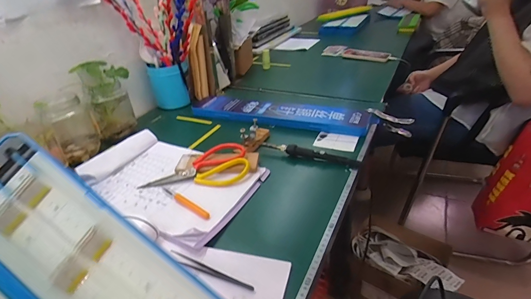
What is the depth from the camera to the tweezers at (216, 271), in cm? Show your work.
Opposite edges: (171, 251), (254, 290)
True size parallel to the image plane ≈ 11.6 cm
Size in pixels = √((254 - 171)² + (290 - 251)²) = 92 px
Focal length ≈ 320 px
Depth = focal length · true size / size in pixels = 320 · 11.6 / 92 = 40.3 cm
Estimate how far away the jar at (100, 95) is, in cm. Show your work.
Opposite edges: (88, 61), (125, 136)
True size parallel to the image plane ≈ 19.9 cm
Size in pixels = √((125 - 88)² + (136 - 61)²) = 84 px
Depth = focal length · true size / size in pixels = 320 · 19.9 / 84 = 75.8 cm
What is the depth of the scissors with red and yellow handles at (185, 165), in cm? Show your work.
Opposite edges: (137, 186), (246, 150)
True size parallel to the image plane ≈ 21.3 cm
Size in pixels = √((246 - 137)² + (186 - 150)²) = 115 px
Depth = focal length · true size / size in pixels = 320 · 21.3 / 115 = 59.3 cm
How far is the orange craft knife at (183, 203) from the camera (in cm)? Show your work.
Opposite edges: (161, 187), (209, 218)
True size parallel to the image plane ≈ 9.5 cm
Size in pixels = √((209 - 161)² + (218 - 187)²) = 57 px
Depth = focal length · true size / size in pixels = 320 · 9.5 / 57 = 53.3 cm
